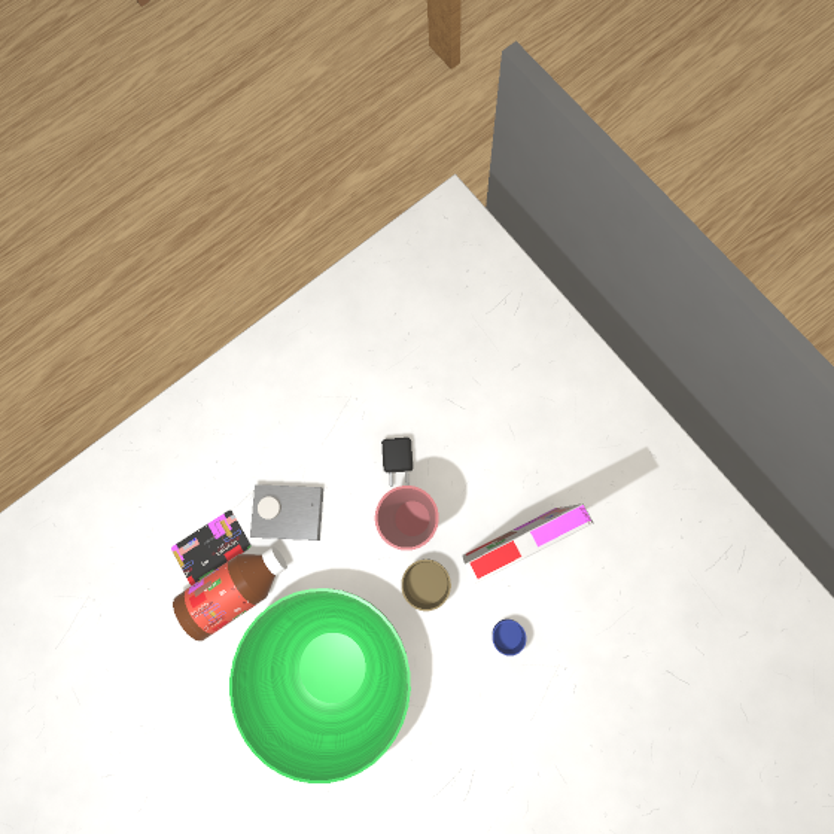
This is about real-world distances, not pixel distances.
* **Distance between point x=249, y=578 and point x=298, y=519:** 8.8cm
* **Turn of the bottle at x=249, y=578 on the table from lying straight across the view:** 34°
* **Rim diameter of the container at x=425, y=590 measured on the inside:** 5.2cm
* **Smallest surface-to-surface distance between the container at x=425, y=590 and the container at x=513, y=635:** 6.2cm
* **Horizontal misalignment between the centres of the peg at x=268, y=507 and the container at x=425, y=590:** 20.5cm
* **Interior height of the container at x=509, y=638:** 2.1cm
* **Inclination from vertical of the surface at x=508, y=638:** 89°
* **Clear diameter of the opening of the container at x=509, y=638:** 3.5cm
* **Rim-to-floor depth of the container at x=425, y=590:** 2.7cm
